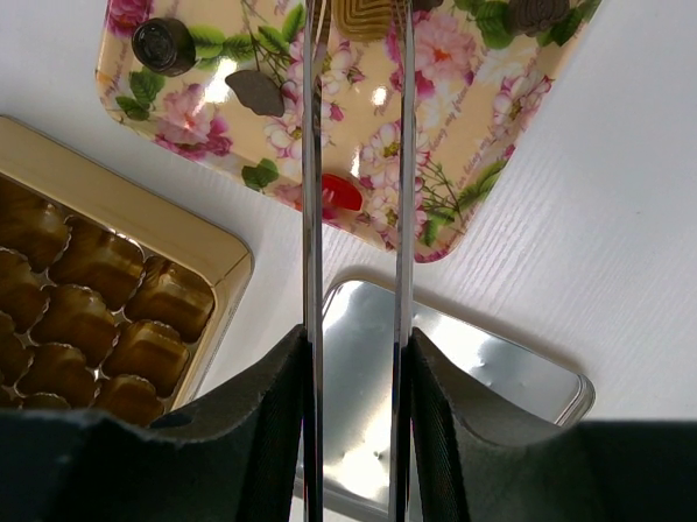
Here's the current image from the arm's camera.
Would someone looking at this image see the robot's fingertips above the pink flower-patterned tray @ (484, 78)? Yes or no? No.
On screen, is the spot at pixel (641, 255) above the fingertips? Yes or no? Yes.
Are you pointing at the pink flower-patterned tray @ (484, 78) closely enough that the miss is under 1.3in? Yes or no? No.
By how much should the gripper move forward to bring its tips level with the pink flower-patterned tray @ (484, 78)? 0.144m.
